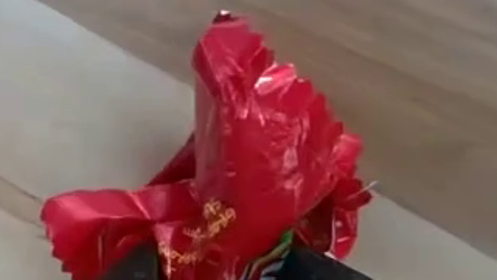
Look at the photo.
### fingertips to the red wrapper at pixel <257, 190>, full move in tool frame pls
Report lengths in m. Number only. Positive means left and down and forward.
[-0.003, -0.022, -0.014]

